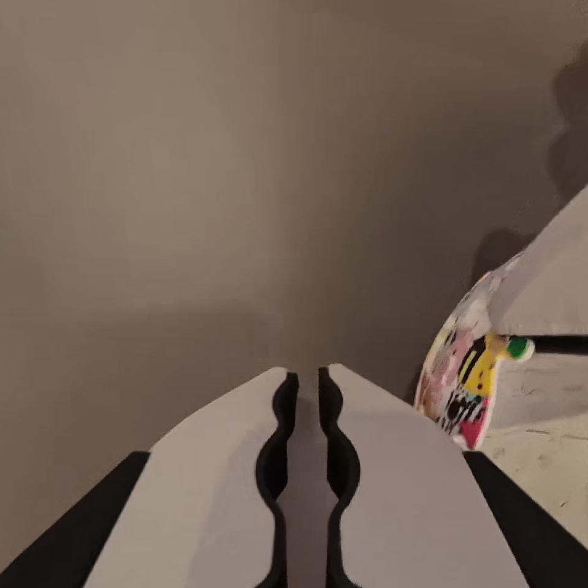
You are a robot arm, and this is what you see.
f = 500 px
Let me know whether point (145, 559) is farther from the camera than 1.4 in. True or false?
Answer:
True
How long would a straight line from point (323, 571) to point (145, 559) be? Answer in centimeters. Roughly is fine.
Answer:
~14 cm
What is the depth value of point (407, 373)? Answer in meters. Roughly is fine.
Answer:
~0.19 m
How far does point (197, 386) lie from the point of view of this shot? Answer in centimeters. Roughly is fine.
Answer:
~18 cm
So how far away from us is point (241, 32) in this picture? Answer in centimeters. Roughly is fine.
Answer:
~19 cm
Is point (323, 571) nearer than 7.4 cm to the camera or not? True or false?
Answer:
False
